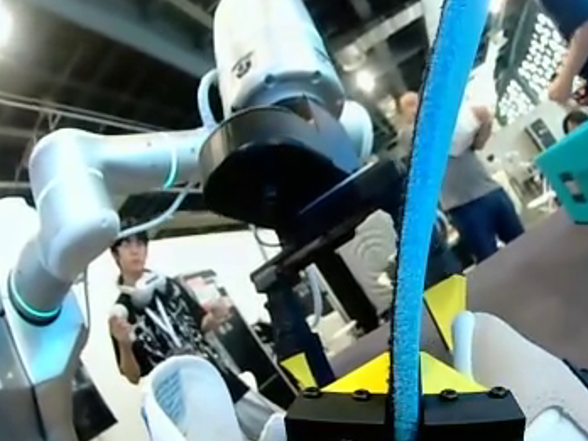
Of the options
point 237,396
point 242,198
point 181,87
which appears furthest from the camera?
point 181,87

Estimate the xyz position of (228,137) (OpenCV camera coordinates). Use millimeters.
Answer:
(-34, -40, 173)

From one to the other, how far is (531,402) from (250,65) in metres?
0.26

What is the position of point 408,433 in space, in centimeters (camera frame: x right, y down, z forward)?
(2.3, 5.1, 7.0)

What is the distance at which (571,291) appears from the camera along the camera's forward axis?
28.5cm

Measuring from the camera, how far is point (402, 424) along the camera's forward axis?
7.0 cm

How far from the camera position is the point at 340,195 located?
8.03 inches

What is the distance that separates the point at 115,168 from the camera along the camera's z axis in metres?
0.50

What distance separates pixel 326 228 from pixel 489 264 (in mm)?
624

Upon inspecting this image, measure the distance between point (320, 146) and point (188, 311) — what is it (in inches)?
61.22

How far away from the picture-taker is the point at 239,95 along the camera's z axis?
24.7 cm

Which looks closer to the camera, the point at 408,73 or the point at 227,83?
the point at 227,83

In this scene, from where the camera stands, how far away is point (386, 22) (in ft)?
16.76

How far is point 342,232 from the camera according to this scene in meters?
0.21

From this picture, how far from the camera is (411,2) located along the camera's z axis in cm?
480.9

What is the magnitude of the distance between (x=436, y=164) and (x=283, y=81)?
20.2cm

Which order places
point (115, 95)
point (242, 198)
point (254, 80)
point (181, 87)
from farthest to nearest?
point (181, 87), point (115, 95), point (254, 80), point (242, 198)

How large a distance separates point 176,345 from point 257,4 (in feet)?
4.67

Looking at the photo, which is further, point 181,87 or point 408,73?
point 408,73

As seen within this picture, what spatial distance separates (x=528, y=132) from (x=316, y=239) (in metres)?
6.72

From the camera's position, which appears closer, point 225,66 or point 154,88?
point 225,66

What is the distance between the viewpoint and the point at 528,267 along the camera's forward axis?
1.540ft

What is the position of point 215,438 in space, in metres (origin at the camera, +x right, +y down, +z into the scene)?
(-0.042, 0.093, 0.135)
